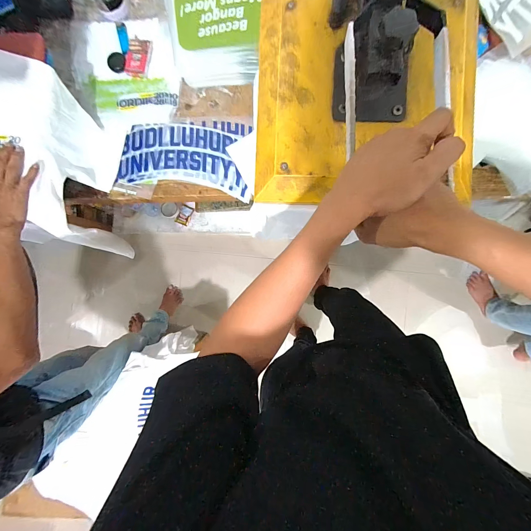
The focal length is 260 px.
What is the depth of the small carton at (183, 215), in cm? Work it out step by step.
Endpoints: (188, 205), (180, 225)
Physical size ~ 11.4 cm
Apparent size = sqrt((188 - 180)**2 + (225 - 205)**2) = 22 px
Depth = focal length * physical size / apparent size = 260 * 11.4 / 22 = 134.7 cm
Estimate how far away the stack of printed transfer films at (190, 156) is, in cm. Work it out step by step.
Endpoints: (112, 189), (251, 195)
Physical size ~ 35.2 cm
Apparent size = sqrt((251 - 112)**2 + (195 - 189)**2) = 139 px
Depth = focal length * physical size / apparent size = 260 * 35.2 / 139 = 65.8 cm
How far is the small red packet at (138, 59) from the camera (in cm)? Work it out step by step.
Endpoints: (141, 39), (133, 77)
Physical size ~ 9.8 cm
Apparent size = sqrt((141 - 133)**2 + (77 - 39)**2) = 39 px
Depth = focal length * physical size / apparent size = 260 * 9.8 / 39 = 65.3 cm
